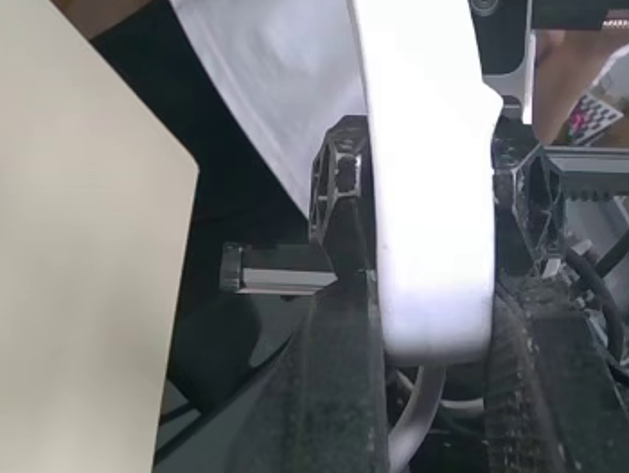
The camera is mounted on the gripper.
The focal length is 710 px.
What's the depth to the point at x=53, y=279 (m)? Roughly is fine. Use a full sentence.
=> In this image, the depth of the point at x=53, y=279 is roughly 0.38 m.
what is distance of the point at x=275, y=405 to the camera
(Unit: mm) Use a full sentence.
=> From the lens, the point at x=275, y=405 is about 70 mm away.
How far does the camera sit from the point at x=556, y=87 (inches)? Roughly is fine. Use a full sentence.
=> The point at x=556, y=87 appears at a camera distance of 30 in.
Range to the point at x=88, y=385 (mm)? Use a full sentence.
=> The range from the camera to the point at x=88, y=385 is 355 mm.
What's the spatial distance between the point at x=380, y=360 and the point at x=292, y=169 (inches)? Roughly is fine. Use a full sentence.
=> The direct distance between the point at x=380, y=360 and the point at x=292, y=169 works out to 28 in.
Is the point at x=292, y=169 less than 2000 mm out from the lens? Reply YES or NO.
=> YES.
